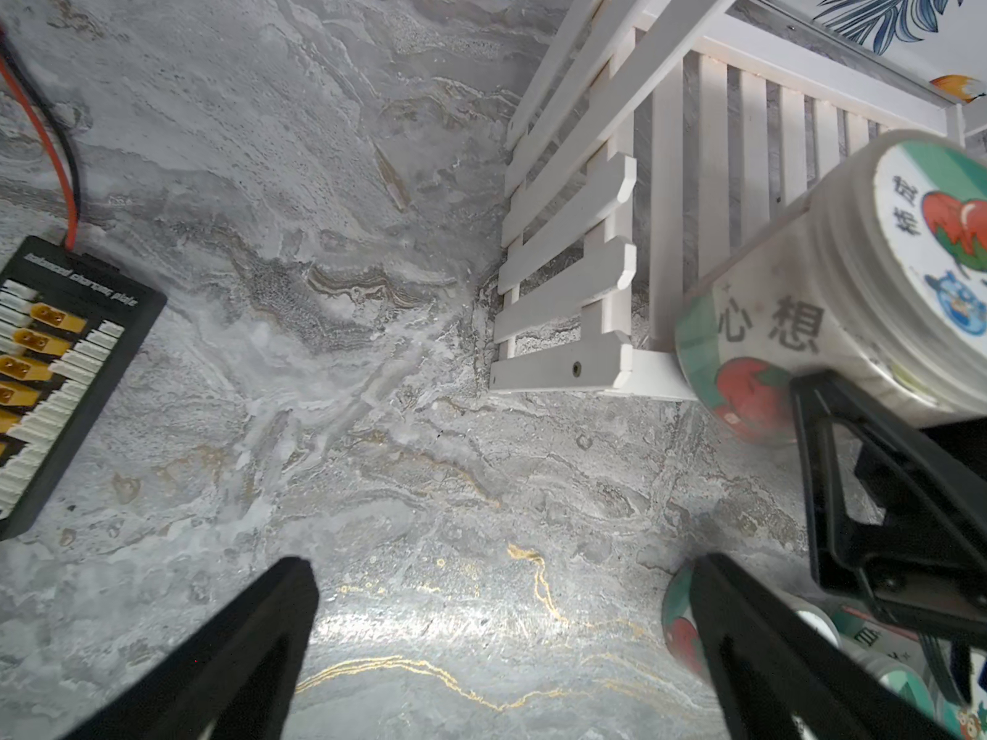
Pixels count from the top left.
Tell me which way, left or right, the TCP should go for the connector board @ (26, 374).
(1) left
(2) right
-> (1) left
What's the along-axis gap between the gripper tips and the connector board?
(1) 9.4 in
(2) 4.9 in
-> (2) 4.9 in
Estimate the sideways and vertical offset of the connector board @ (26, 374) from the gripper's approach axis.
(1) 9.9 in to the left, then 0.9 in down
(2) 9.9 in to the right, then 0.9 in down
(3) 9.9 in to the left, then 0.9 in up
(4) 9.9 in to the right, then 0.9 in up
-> (1) 9.9 in to the left, then 0.9 in down
